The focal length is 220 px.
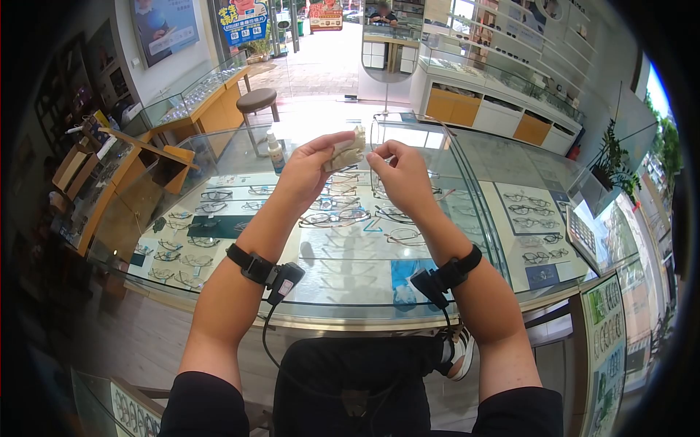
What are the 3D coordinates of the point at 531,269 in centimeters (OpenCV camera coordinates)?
(62.5, 15.4, 56.2)

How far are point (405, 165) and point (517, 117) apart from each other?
2.56m

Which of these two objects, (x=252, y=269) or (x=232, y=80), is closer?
(x=252, y=269)

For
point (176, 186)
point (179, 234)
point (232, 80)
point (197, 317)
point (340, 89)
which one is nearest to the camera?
point (197, 317)

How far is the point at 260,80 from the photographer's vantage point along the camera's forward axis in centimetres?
372.2

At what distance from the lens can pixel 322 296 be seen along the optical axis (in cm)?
54.0

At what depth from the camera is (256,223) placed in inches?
11.50

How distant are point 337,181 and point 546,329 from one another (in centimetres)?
177.9

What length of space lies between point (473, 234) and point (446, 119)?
75.09 inches

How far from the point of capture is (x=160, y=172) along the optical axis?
1.552ft

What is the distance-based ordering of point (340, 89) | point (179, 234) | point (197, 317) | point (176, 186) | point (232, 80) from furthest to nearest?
point (340, 89) → point (232, 80) → point (179, 234) → point (176, 186) → point (197, 317)

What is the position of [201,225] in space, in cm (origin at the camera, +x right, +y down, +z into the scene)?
(-50.3, 0.4, 65.2)

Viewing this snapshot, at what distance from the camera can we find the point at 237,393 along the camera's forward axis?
0.678ft

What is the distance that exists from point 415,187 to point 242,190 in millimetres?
643

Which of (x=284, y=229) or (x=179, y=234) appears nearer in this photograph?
(x=284, y=229)

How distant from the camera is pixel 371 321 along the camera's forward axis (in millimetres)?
519

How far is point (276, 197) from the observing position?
11.63 inches

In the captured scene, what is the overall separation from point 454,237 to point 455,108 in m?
2.23

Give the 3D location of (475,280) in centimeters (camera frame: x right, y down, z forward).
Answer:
(17.3, 7.6, 26.2)

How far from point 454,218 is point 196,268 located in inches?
32.68

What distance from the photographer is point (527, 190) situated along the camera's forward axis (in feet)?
2.45

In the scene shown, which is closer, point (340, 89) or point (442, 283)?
point (442, 283)

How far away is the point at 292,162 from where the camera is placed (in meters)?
0.30
